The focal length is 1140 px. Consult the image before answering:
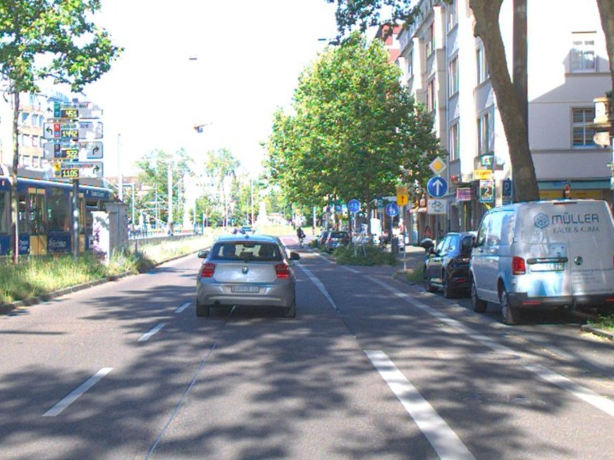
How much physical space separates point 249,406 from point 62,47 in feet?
67.3

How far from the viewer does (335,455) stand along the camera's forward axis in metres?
7.74

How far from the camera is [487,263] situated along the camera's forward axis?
20.8m

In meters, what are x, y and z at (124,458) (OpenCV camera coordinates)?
(-1.22, 1.45, 7.54)

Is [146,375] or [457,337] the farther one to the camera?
[457,337]

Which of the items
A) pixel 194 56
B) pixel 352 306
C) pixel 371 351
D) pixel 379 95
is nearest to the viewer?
pixel 371 351

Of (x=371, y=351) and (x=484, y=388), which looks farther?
(x=371, y=351)

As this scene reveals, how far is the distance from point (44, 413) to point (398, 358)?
535cm

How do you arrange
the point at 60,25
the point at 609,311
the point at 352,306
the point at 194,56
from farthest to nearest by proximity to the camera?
1. the point at 194,56
2. the point at 60,25
3. the point at 352,306
4. the point at 609,311

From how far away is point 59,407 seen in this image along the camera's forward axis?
9.64m

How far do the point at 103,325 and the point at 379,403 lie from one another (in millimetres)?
8462

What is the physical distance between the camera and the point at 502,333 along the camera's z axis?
17.2m

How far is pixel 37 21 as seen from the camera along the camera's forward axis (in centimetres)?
2650

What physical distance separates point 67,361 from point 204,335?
3345 mm

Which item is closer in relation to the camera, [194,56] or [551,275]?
[551,275]

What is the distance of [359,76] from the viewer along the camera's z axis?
5399 cm

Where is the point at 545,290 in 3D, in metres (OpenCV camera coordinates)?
(3.81, 0.93, 18.36)

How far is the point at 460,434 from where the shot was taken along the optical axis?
8.64m

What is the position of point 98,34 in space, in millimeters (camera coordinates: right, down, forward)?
(-5185, -4626, 28064)

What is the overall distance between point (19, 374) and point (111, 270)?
21625 millimetres

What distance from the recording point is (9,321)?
18.1 meters

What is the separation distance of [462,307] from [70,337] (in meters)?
9.63

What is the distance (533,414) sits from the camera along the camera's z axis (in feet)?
31.4
